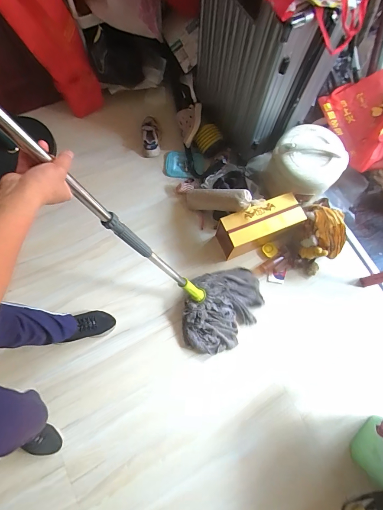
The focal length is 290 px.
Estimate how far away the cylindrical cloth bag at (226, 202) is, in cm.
112.7
